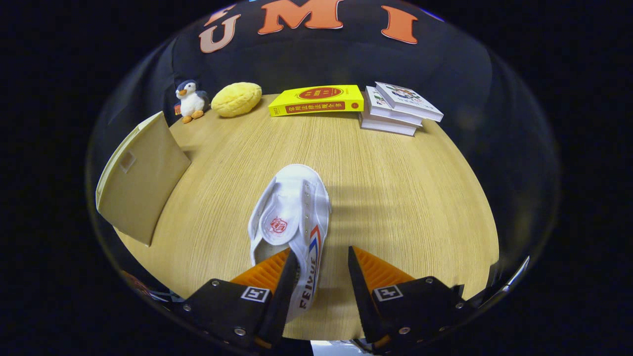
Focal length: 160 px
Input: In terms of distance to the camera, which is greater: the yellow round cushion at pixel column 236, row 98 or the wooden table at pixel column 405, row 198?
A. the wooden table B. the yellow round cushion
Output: B
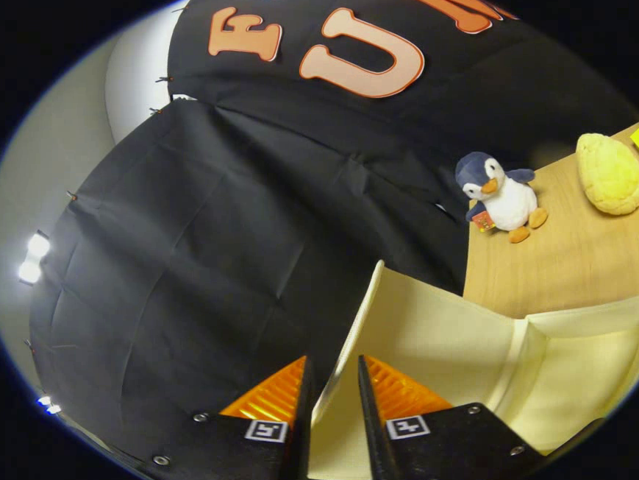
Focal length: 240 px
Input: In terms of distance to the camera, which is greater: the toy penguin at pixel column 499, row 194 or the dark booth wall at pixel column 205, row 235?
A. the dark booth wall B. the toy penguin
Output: A
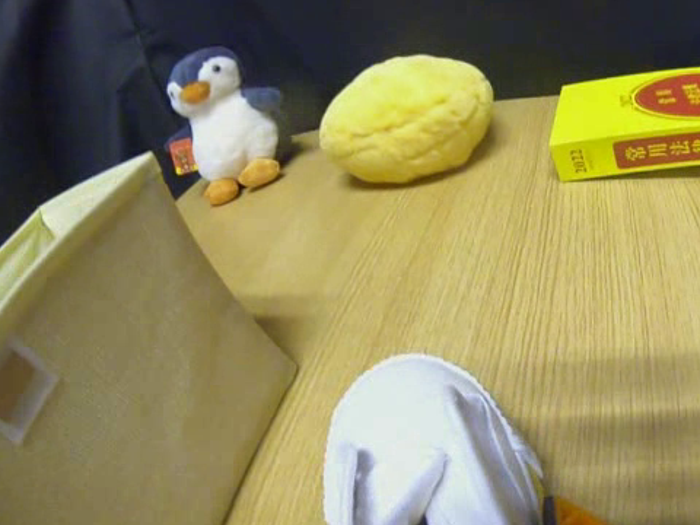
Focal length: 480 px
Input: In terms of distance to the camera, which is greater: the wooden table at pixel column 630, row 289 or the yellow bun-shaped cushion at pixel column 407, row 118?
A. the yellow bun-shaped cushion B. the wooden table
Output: A
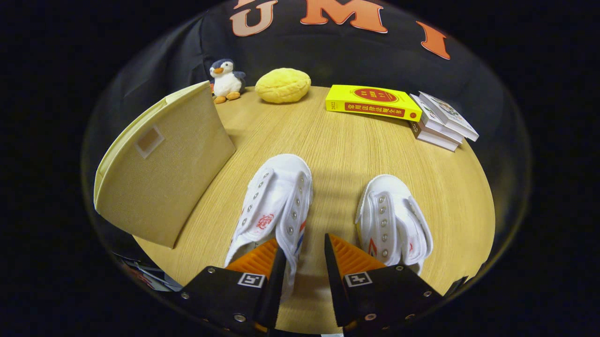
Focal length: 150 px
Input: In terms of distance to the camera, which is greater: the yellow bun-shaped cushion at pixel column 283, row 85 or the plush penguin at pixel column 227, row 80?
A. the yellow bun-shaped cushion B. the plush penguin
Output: B
